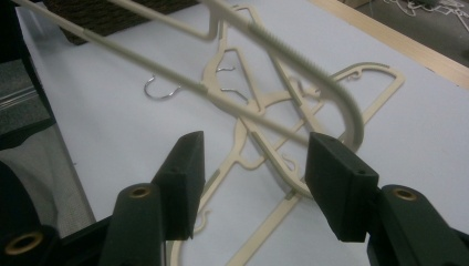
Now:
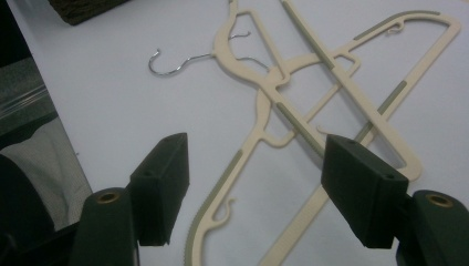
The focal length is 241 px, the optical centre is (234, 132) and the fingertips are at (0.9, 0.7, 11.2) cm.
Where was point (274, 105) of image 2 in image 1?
[249, 133]
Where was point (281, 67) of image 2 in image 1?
[258, 100]
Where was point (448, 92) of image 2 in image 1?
[390, 132]
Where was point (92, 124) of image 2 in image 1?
[90, 138]
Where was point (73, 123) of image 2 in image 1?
[72, 134]
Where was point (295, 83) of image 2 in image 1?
[269, 116]
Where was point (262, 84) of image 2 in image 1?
[241, 114]
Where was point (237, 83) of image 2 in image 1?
[220, 112]
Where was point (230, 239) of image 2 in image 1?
[204, 244]
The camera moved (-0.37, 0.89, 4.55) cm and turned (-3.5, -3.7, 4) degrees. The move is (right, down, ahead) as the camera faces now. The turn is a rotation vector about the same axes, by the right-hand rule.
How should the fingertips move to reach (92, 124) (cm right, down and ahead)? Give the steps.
Same point in image 1: (90, 138)
Lens distortion: small
With the camera's turn undone = (90, 138) rotated by (3.5, 3.7, -4) degrees = (111, 132)
Parallax in x = 111 - 92 = 19 px
Pixels from centre = 111 - 234 = -123 px
Depth = (focal length · move right - pixels from centre · move ahead) / parallax = (241 · (-0.37) - (-123) · 4.55) / 19 = (-89.17 - (-559.65)) / 19 = 470.48 / 19 = 24.8 cm
Right of the camera = (x - centre x) · depth / focal length = (92 - 234) · 24.8 / 241 = -14.6 cm
Down from the camera = (y - centre y) · depth / focal length = (124 - 132) · 24.8 / 241 = -0.8 cm
From the fingertips = (right, down, depth) - fingertips = (-14.6, -0.8, 24.8) - (0.9, 0.7, 11.2) = (-15.5, -1.5, 13.6) cm
If I closed now, would that point be between the fingertips? no
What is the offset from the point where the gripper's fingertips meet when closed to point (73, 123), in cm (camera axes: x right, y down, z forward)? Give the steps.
Same point in image 1: (72, 134)
Lens distortion: small
With the camera's turn undone = (72, 134) rotated by (3.5, 3.7, -4) degrees = (94, 130)
Parallax in x = 94 - 73 = 21 px
Pixels from centre = 94 - 234 = -140 px
Depth = (focal length · move right - pixels from centre · move ahead) / parallax = (241 · (-0.37) - (-140) · 4.55) / 21 = (-89.17 - (-637)) / 21 = 547.83 / 21 = 26.1 cm
Right of the camera = (x - centre x) · depth / focal length = (73 - 234) · 26.1 / 241 = -17.4 cm
Down from the camera = (y - centre y) · depth / focal length = (123 - 132) · 26.1 / 241 = -1.0 cm
From the fingertips = (right, down, depth) - fingertips = (-17.4, -1.0, 26.1) - (0.9, 0.7, 11.2) = (-18.3, -1.7, 14.9) cm
If I closed now, would that point be between the fingertips? no
